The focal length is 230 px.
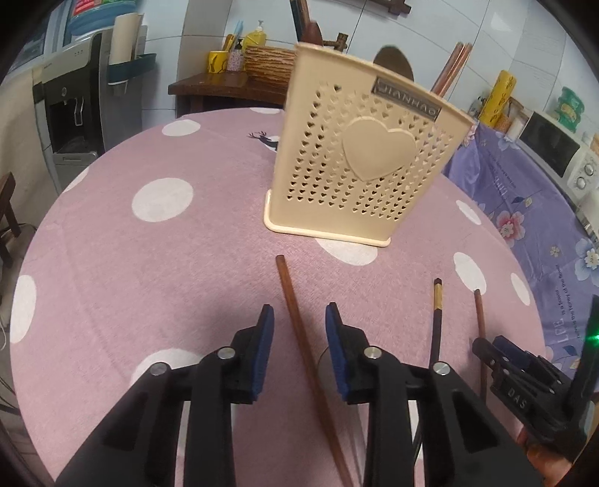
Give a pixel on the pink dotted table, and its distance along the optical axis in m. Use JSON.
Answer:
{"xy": [149, 262], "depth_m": 0.153}

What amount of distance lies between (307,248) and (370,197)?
0.070 meters

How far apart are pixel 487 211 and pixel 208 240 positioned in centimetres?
97.6

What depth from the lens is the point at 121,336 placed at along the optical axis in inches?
4.41

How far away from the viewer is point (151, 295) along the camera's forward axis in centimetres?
13.8

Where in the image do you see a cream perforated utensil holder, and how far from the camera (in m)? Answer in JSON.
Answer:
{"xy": [365, 168], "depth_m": 0.156}

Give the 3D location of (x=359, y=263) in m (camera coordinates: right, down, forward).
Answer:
(0.055, 0.011, 0.206)

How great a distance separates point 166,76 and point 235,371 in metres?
0.925

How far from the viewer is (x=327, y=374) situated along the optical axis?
0.445ft

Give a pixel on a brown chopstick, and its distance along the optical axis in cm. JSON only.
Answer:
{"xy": [299, 330], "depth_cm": 14.9}

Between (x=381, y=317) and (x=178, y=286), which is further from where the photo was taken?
(x=381, y=317)

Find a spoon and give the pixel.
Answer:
[393,63]

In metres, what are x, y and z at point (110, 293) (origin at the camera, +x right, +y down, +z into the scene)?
(-0.143, 0.032, 0.127)

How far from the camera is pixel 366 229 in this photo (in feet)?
0.692

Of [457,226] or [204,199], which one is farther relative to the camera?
[457,226]

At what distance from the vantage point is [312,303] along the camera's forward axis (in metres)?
0.168

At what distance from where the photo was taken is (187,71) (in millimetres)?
576

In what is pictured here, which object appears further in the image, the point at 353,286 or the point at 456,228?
the point at 456,228

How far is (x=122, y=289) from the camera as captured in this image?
0.434 ft

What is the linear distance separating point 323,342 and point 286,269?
2.46 inches

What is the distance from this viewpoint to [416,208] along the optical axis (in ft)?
0.997
